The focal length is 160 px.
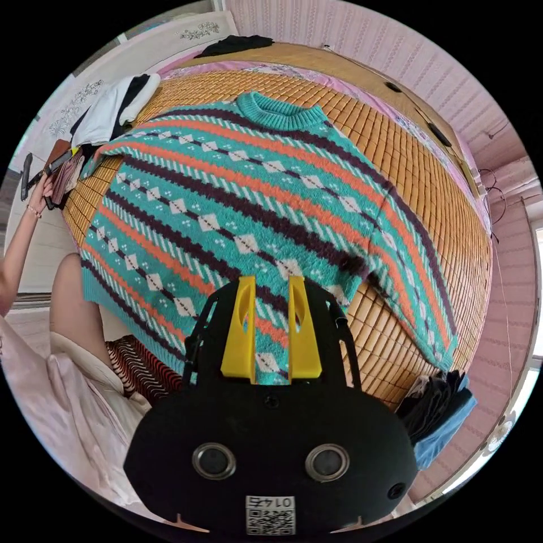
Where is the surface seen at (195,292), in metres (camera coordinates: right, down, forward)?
(-0.132, 0.027, 0.252)

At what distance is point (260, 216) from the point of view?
0.834ft

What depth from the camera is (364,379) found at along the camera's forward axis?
263 mm

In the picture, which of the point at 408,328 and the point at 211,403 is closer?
the point at 211,403

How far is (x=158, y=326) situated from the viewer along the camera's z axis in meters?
0.248

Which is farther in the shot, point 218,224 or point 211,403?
point 218,224

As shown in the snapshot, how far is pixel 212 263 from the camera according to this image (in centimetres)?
25.2

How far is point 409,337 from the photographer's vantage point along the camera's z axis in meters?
0.264

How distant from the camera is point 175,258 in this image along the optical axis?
0.256 metres

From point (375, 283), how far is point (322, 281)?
0.104m

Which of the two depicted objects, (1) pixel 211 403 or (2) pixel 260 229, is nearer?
(1) pixel 211 403

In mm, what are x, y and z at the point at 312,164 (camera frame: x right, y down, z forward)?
(77, -219, 259)

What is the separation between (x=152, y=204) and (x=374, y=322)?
51.7 centimetres

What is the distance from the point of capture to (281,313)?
0.246 m

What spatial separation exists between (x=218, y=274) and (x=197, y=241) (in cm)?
6.9

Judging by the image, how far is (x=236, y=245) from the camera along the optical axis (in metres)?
0.256

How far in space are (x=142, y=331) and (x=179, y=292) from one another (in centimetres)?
13.2

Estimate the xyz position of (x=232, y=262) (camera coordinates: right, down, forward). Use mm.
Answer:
(-65, -23, 252)

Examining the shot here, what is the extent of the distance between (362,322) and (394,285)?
9.0 cm

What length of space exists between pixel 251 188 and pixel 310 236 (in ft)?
0.446

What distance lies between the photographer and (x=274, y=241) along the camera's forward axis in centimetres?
25.1
